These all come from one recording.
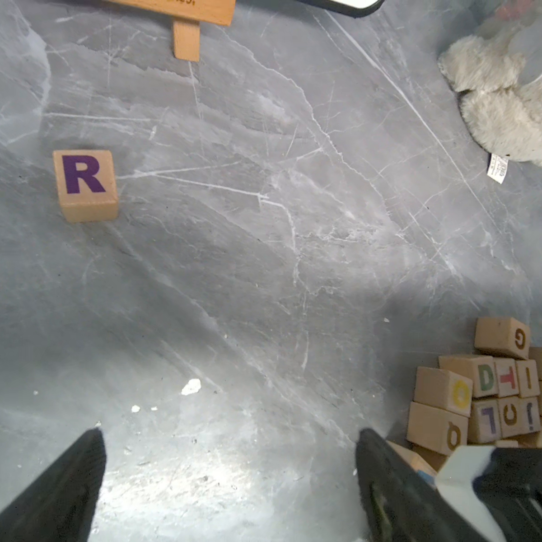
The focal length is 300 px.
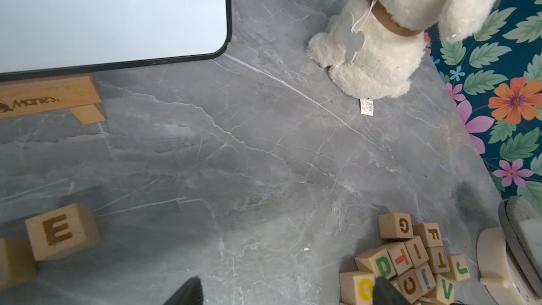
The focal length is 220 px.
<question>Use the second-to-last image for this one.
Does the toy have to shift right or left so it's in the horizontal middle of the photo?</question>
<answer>Right.</answer>
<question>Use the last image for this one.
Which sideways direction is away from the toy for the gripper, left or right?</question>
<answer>Left.</answer>
